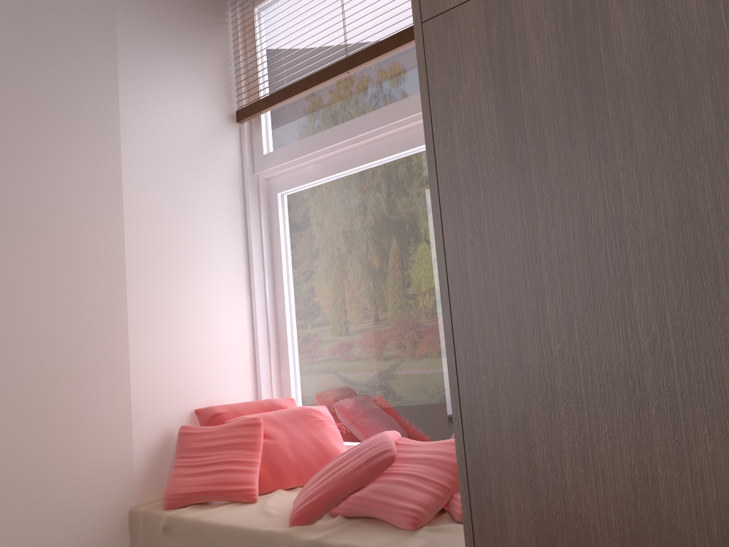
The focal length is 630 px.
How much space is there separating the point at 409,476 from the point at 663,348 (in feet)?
2.97

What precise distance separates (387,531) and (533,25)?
1297mm

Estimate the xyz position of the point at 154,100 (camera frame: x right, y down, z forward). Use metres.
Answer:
(-0.87, -0.71, 2.61)

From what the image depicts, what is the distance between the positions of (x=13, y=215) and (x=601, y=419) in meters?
2.01

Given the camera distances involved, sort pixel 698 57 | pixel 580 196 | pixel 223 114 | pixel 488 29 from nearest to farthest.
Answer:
pixel 698 57 → pixel 580 196 → pixel 488 29 → pixel 223 114

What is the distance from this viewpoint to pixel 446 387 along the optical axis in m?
2.31

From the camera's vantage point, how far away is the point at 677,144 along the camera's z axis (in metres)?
1.15

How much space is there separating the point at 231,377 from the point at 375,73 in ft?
4.59

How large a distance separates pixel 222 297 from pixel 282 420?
0.61 meters

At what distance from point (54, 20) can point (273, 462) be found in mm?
1849

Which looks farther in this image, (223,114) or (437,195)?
(223,114)

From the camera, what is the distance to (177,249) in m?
2.59

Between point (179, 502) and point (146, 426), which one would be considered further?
point (146, 426)

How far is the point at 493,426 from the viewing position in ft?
4.51

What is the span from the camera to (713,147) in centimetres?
112

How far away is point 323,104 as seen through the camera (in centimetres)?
268

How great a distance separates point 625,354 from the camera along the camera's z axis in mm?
1201

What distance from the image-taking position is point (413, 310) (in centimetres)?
241

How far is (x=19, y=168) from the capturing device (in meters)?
2.24

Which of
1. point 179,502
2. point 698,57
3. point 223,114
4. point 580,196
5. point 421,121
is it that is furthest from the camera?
point 223,114

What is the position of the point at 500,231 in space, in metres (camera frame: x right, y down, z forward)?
(0.30, -0.09, 1.38)

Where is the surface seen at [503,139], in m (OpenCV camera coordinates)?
(0.31, -0.29, 1.38)

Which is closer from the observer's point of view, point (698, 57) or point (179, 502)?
point (698, 57)
